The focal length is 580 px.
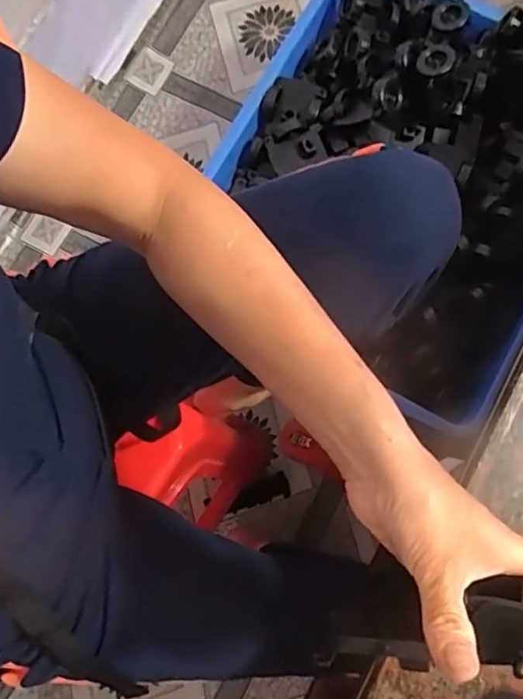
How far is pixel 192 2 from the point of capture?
4.275 ft

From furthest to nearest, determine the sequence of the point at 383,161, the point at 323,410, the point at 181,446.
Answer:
the point at 181,446 > the point at 383,161 > the point at 323,410

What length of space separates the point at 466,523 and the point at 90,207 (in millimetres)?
260

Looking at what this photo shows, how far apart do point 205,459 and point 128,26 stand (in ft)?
3.13

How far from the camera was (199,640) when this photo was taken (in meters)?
0.51

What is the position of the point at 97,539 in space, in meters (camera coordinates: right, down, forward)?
(-0.134, 0.155, 0.469)

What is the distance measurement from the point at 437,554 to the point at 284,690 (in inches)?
32.99

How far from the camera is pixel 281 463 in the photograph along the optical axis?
106.9 centimetres

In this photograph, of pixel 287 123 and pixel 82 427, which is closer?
pixel 82 427

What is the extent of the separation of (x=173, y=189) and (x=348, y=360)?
14.1 centimetres

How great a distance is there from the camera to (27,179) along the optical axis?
0.940 ft

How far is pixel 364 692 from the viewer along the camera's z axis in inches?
15.81

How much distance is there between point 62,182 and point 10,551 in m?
0.23

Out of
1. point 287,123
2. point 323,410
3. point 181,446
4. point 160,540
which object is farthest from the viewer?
point 287,123

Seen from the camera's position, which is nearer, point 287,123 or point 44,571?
point 44,571

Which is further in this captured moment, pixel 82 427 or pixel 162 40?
pixel 162 40

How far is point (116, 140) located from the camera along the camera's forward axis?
32.9 centimetres

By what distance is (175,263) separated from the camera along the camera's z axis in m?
0.35

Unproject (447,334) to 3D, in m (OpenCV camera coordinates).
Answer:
(0.239, -0.019, 0.749)

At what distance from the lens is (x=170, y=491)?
0.69 metres

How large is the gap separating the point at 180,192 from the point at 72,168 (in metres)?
0.07

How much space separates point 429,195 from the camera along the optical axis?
0.38 m

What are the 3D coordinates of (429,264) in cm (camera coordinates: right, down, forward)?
(11.2, -5.6, 38.9)
